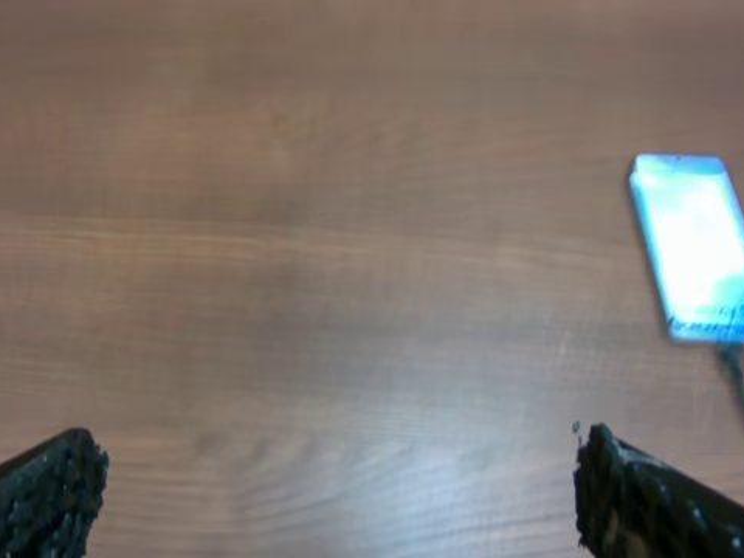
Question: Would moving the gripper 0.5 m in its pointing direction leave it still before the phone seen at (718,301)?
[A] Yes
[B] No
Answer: B

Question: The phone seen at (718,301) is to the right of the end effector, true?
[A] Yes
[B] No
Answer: A

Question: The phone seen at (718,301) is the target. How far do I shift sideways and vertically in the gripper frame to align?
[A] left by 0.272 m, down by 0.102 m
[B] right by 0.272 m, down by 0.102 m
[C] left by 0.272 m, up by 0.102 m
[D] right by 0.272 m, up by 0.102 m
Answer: B

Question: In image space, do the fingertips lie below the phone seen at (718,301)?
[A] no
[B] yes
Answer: B

